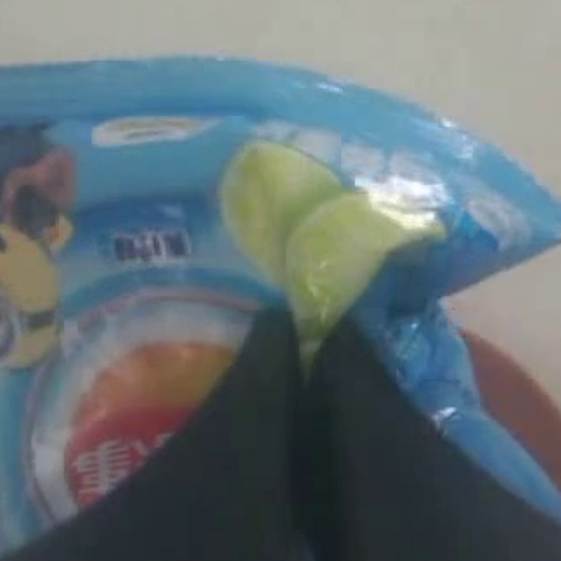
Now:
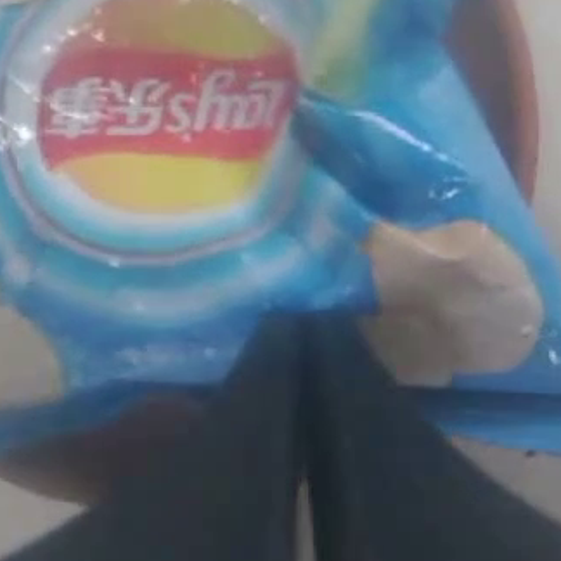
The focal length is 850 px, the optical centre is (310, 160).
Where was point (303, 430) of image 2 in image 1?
on the gripper
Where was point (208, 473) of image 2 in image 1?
on the gripper
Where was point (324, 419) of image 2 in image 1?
on the gripper
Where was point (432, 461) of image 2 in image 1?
on the gripper
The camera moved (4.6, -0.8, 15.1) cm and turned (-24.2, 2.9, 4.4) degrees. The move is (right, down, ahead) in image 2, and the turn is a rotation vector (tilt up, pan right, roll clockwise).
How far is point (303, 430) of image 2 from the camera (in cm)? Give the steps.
Match in image 1: it moves with the camera, so can't triangulate
Estimated depth ≈ 9.4 cm
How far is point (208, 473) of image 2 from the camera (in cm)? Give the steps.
Match in image 1: it moves with the camera, so can't triangulate
Estimated depth ≈ 7.3 cm
